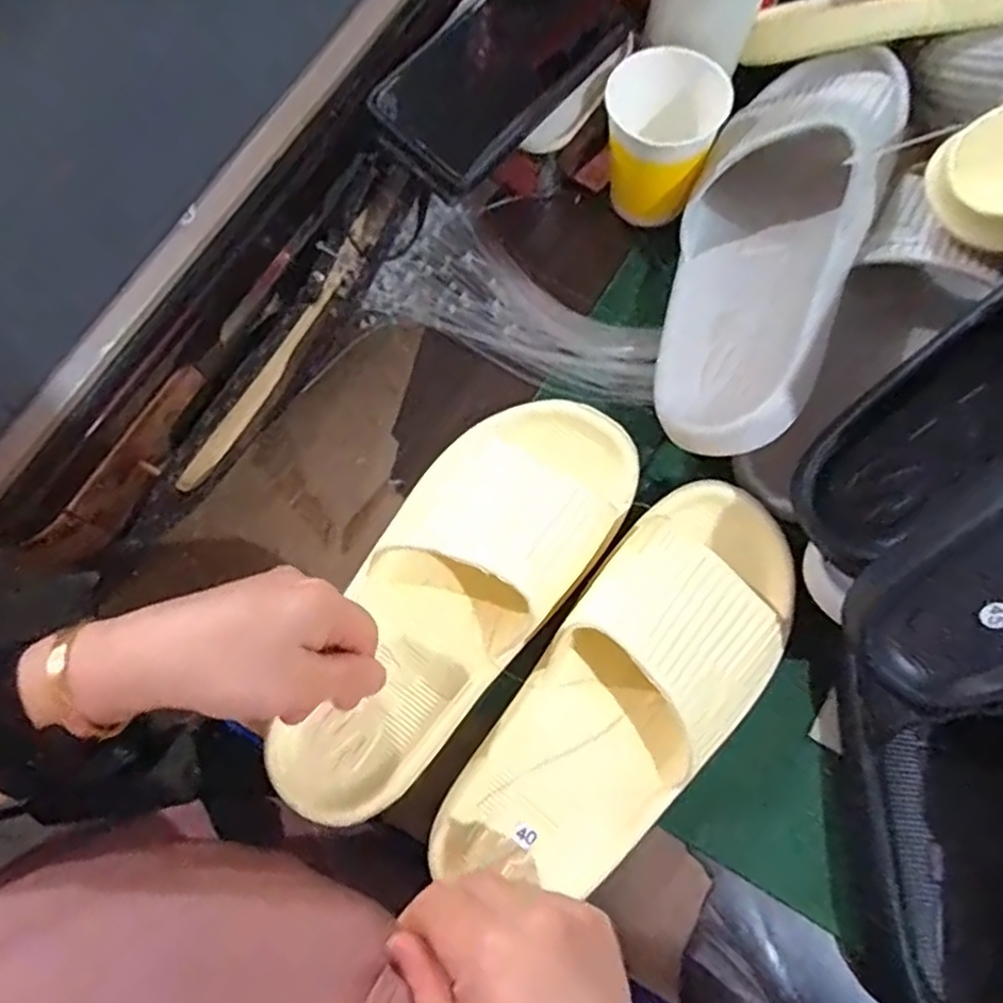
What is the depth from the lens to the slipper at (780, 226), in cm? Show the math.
Edge pixels: (850, 49), (702, 456)
Real span parallel to the image plane ~ 25.3 cm
Span in pixels = sqrt((850 - 702)**2 + (456 - 49)**2) = 433 px
Focal length ~ 720 px
Depth = focal length * real span / span in pixels = 720 * 25.3 / 433 = 42.1 cm
